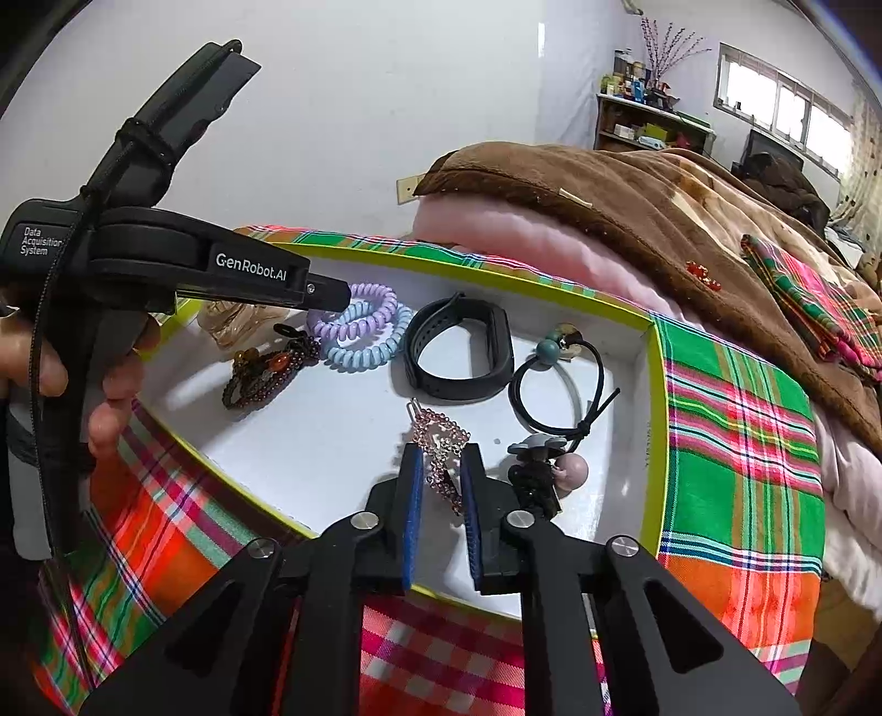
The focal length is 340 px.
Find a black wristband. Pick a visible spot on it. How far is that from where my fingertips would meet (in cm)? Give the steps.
Where the fingertips would meet: at (440, 462), depth ≈ 12.9 cm
Black wristband: at (433, 319), depth ≈ 18.1 cm
Forward = object depth - fingertip depth = 18.1 - 12.9 = 5.2 cm
Right of the fingertips ≈ -0.4 cm
Down from the fingertips ≈ -6.3 cm
Distance = sqrt(forward^2 + right^2 + down^2) = sqrt(5.2^2 + (-0.4)^2 + (-6.3)^2) = 8.2 cm
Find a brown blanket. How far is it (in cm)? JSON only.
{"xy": [666, 210], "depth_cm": 36.5}
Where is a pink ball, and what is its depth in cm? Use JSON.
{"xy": [571, 473], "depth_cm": 12.0}
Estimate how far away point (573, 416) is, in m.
0.153
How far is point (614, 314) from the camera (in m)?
0.160
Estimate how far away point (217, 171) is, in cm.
60.5
